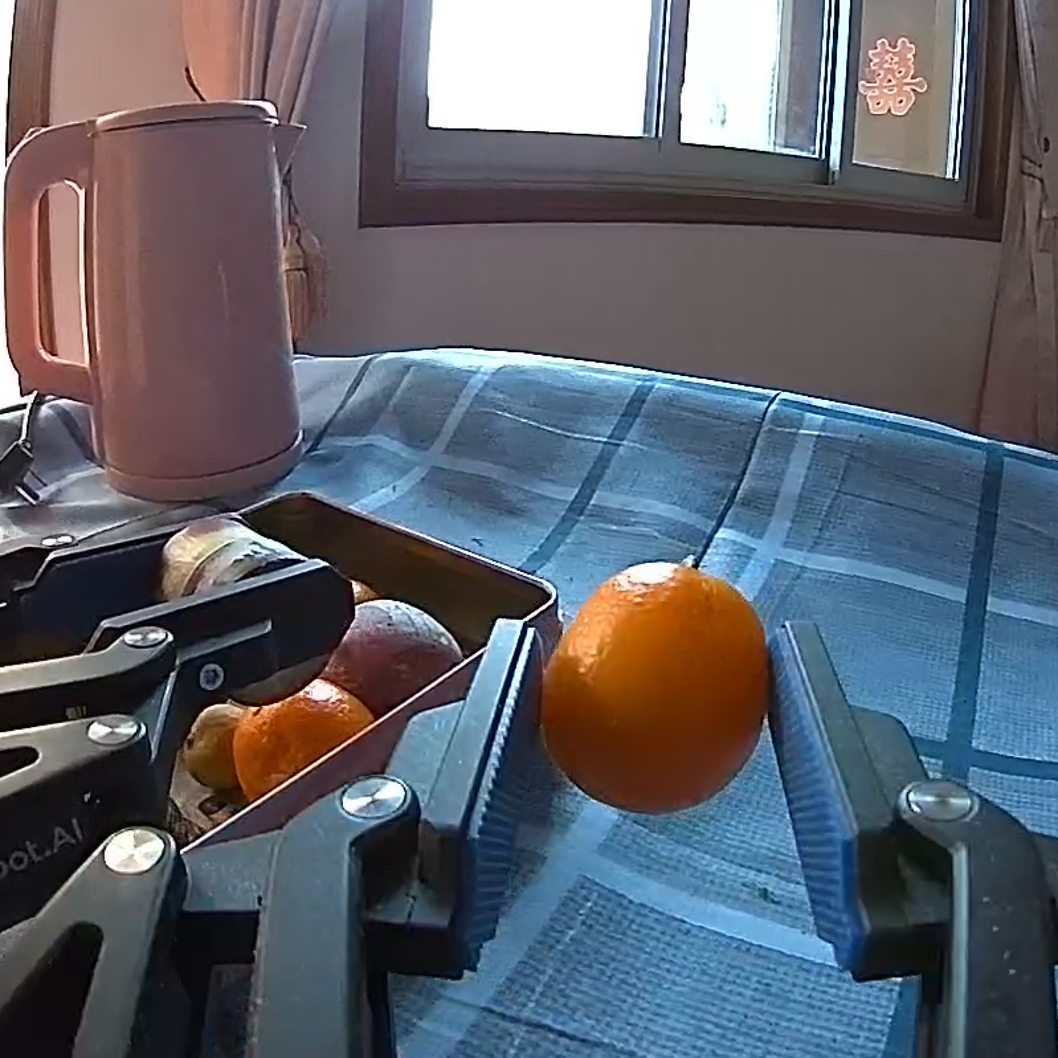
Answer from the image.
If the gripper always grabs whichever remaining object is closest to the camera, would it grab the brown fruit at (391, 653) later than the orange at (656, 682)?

Yes

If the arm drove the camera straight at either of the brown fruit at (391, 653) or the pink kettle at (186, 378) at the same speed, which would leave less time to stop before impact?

The brown fruit

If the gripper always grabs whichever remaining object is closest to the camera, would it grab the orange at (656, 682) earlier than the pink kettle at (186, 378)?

Yes

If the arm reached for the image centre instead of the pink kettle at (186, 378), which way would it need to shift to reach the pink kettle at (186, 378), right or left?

Left

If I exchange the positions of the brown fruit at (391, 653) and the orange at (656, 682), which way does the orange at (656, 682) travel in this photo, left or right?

Left

